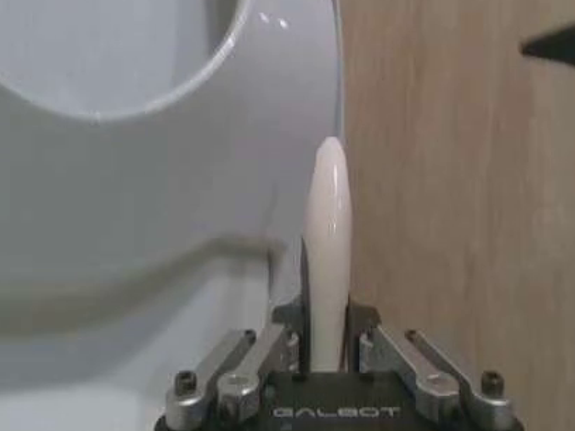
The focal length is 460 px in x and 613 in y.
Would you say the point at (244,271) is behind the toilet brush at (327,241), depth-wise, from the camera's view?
yes
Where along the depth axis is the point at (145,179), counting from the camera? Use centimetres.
24.6 cm.
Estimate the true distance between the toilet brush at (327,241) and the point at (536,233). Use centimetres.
I'd say 41.5 cm.
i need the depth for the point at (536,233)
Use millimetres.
Around 497 mm.
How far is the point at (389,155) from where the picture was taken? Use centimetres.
Around 63.5 cm.
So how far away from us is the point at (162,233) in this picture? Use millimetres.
Depth: 261 mm.
